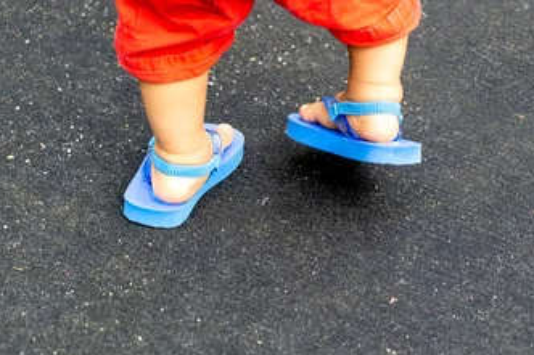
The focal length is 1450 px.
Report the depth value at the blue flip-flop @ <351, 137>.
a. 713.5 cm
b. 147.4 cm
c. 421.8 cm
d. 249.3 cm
b
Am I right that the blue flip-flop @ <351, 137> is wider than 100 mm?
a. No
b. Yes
a
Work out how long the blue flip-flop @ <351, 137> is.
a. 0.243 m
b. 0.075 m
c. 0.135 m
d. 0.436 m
c
